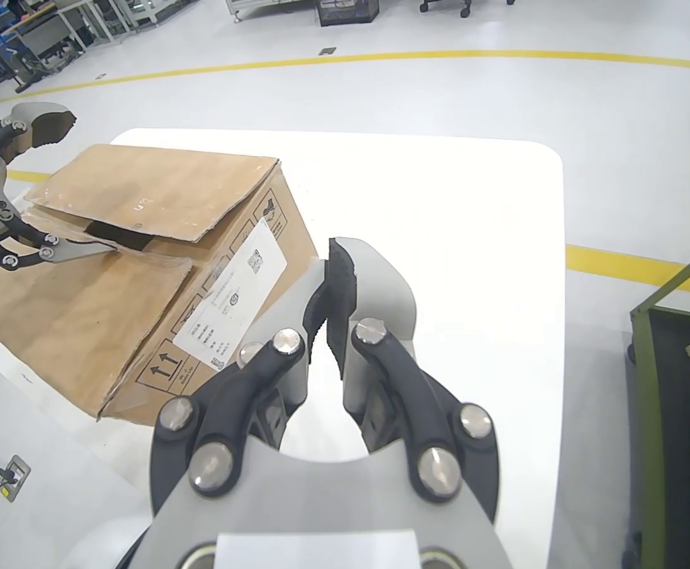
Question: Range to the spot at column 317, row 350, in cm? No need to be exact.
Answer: It's about 35 cm away.

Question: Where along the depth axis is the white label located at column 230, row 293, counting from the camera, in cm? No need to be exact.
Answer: Close to 26 cm.

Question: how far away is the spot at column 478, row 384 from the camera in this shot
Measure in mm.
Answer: Close to 298 mm.

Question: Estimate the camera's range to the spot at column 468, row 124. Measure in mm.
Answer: Looks like 1436 mm.

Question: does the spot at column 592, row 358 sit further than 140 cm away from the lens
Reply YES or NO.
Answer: NO

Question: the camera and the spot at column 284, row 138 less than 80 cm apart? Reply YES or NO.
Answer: YES

